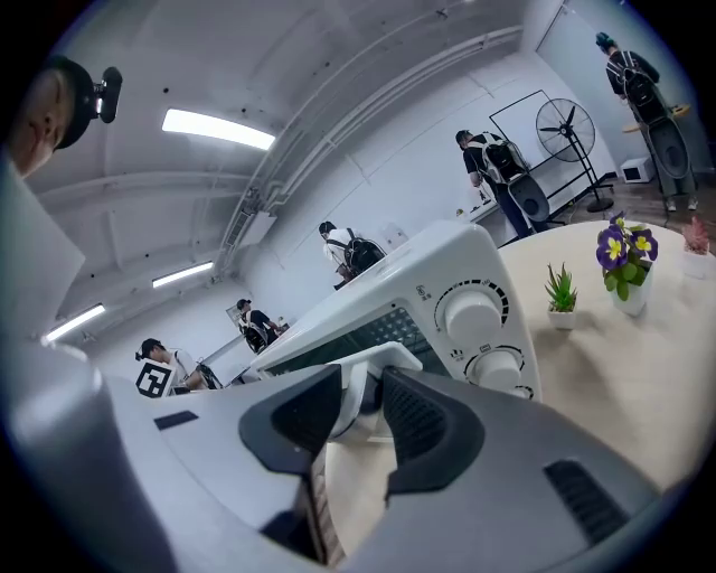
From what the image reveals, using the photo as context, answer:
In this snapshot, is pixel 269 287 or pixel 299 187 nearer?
pixel 299 187

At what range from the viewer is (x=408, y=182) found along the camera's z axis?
2.25 metres

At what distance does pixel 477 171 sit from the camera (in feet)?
4.28

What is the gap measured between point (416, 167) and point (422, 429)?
2.83 m

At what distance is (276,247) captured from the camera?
3.49 metres

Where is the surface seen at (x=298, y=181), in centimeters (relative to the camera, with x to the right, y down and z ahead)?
(-105.5, -167.1, 242.5)

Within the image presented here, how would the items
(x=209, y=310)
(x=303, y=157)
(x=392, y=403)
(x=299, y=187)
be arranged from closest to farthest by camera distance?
1. (x=392, y=403)
2. (x=303, y=157)
3. (x=299, y=187)
4. (x=209, y=310)

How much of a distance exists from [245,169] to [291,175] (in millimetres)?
791

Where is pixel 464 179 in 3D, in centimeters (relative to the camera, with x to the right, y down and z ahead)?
(144.8, -147.6, 195.4)

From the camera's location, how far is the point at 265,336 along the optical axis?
7.015ft

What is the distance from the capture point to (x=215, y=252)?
9.899ft

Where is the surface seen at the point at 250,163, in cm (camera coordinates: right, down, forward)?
(-183.6, -195.8, 211.1)

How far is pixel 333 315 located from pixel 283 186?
3.13 meters

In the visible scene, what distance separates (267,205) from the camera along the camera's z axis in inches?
101.60

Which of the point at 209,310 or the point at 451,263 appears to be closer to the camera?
the point at 451,263

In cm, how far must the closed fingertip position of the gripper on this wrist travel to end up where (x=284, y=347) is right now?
14.5

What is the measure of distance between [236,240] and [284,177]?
4.983 ft

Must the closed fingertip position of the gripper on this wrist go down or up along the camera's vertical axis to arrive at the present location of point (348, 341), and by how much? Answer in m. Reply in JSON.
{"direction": "down", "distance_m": 0.120}

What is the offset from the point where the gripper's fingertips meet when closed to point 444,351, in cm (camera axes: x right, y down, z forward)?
(7.5, 0.4, 2.0)

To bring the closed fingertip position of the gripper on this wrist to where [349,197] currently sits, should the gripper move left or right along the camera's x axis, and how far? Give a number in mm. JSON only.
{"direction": "left", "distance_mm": 209}

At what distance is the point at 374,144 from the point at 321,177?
1055 millimetres

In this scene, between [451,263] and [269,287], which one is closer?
[451,263]

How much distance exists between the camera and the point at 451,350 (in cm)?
12.3

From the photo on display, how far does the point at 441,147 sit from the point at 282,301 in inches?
174.94

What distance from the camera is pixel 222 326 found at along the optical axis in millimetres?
3389

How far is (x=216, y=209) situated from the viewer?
2369 mm

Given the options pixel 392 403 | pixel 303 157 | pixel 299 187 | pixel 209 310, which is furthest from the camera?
pixel 209 310
